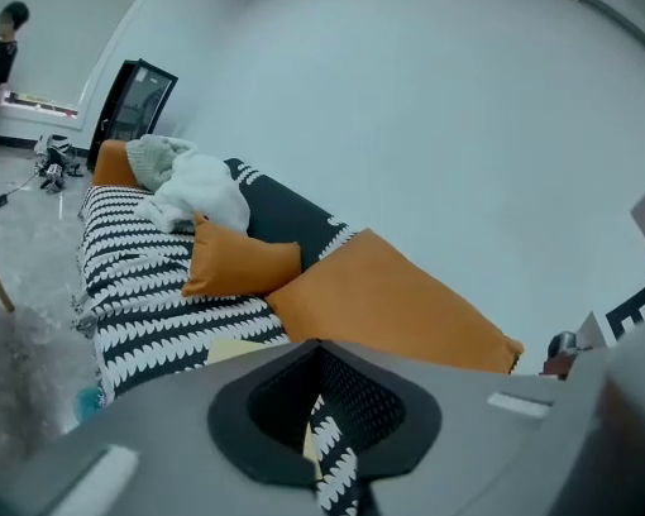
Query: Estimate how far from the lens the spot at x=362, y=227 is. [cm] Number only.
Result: 66.9
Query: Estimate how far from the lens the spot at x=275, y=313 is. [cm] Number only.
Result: 46.9
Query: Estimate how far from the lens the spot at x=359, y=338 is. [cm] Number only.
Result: 36.2
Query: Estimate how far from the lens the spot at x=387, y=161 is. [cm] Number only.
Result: 61.7
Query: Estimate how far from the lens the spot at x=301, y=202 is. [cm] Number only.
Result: 72.3
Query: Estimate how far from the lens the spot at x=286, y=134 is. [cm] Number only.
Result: 80.5
